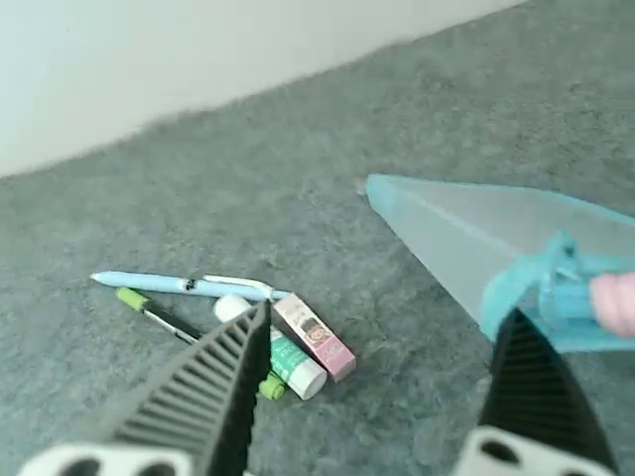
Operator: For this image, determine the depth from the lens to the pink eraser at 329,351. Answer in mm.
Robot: about 244 mm
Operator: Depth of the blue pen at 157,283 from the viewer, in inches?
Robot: about 11.6 in
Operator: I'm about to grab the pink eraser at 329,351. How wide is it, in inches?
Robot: about 0.6 in
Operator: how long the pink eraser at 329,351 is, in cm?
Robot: about 5.5 cm
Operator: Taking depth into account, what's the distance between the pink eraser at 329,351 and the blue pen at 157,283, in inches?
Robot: about 5.0 in
